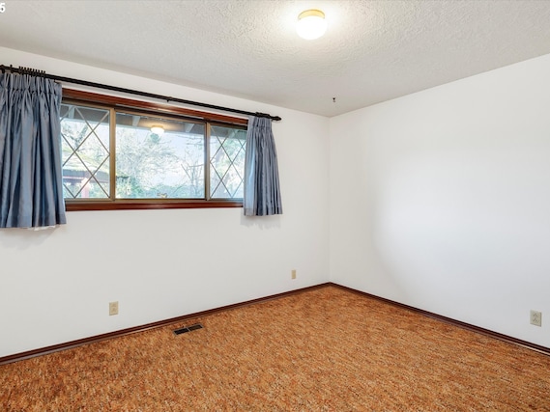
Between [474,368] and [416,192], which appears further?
[416,192]

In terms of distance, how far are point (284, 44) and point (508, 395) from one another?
2800 mm

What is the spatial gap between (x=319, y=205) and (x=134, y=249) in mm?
2468

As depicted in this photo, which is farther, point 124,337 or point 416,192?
point 416,192

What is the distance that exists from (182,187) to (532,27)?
3075 millimetres

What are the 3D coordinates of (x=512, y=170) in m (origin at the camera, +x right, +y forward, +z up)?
(2.05, 2.62, 0.31)

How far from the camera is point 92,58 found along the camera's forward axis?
7.92 ft

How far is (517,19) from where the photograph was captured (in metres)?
1.94

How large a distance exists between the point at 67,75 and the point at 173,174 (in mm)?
1183

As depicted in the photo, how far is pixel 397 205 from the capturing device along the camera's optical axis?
351 cm

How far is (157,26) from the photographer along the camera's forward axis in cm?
200

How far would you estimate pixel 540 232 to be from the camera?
2.48 m

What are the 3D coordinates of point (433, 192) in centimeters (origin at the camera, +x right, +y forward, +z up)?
(167, 318, 14)

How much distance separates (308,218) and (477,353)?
7.51 feet

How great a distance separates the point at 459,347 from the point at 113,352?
111 inches

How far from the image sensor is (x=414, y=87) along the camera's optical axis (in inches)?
123

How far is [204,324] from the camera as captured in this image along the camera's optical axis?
2.94 meters

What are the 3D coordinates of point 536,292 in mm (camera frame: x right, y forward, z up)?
(2162, 2508, -718)

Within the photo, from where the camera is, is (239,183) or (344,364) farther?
(239,183)

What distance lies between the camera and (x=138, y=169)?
2856mm

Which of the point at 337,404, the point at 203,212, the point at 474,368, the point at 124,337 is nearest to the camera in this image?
the point at 337,404

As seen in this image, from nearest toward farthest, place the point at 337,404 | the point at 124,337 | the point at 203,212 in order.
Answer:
the point at 337,404
the point at 124,337
the point at 203,212

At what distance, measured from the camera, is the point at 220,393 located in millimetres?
1923
